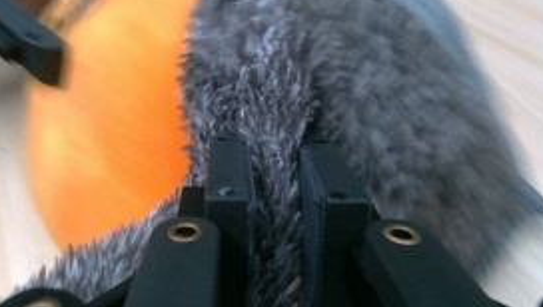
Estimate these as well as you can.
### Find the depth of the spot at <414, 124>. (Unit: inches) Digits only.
4.1

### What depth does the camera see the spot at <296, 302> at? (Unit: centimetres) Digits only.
8.5

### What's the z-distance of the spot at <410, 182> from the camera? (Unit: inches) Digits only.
4.1

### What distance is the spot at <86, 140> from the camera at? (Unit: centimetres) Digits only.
11.7

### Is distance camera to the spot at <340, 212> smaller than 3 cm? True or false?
false

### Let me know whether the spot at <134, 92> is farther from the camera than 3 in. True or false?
true

